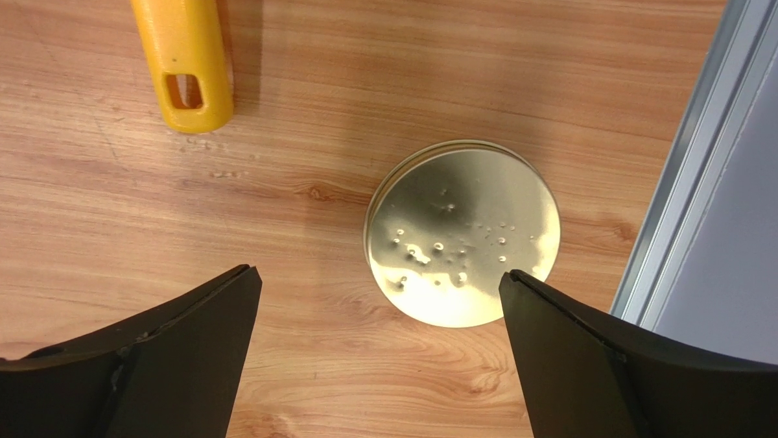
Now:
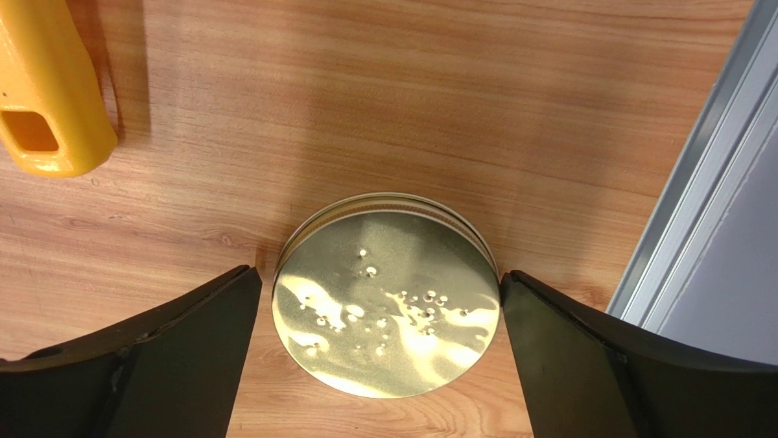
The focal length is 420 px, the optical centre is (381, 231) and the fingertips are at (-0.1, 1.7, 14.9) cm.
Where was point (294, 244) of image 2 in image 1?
[386, 187]
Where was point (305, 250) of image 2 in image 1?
[397, 190]
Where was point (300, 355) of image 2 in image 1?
[390, 290]
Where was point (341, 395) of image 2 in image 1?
[408, 337]
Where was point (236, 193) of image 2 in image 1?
[326, 150]
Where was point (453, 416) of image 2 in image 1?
[505, 354]
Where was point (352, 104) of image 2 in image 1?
[425, 71]
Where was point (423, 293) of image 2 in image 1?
[495, 224]
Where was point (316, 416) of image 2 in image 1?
[383, 361]
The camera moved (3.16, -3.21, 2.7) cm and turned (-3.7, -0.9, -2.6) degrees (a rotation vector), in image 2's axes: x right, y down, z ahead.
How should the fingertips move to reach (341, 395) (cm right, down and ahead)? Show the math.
Match in image 1: (408, 337)
Lens distortion: small
With the camera's turn undone = (408, 337) rotated by (3.7, 0.9, 2.6) degrees = (410, 310)
Shift in y = 310 - 395 = -85 px
Pixels from centre = 310 - 231 = 79 px
Depth = (focal length · move down - pixels from centre · move ahead) / shift = (420 · (-3.21) - 79 · 2.7) / (-85) = (-1348.2 - 213.3) / (-85) = -1561.5 / (-85) = 18.4 cm
Right of the camera = (x - centre x) · depth / focal length = (341 - 381) · 18.4 / 420 = -1.8 cm
Down from the camera = (y - centre y) · depth / focal length = (395 - 231) · 18.4 / 420 = 7.2 cm
From the fingertips = (right, down, depth) - fingertips = (-1.8, 7.2, 18.4) - (-0.1, 1.7, 14.9) = (-1.7, 5.5, 3.5) cm
Would the fingertips close on that exact spot? no
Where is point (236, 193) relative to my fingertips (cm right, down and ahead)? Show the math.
Match in image 1: (326, 150)
Lens distortion: small
With the camera's turn undone = (326, 150) rotated by (3.7, 0.9, 2.6) degrees = (336, 119)
Shift in x = 336 - 236 = 100 px
Pixels from centre = 336 - 381 = -45 px
Depth = (focal length · move right - pixels from centre · move ahead) / shift = (420 · 3.16 - (-45) · 2.7) / 100 = (1327.2 - (-121.5)) / 100 = 1448.7 / 100 = 14.5 cm
Right of the camera = (x - centre x) · depth / focal length = (236 - 381) · 14.5 / 420 = -5.0 cm
Down from the camera = (y - centre y) · depth / focal length = (193 - 231) · 14.5 / 420 = -1.3 cm
From the fingertips = (right, down, depth) - fingertips = (-5.0, -1.3, 14.5) - (-0.1, 1.7, 14.9) = (-4.9, -3.0, -0.4) cm
Would the fingertips close on that exact spot? no
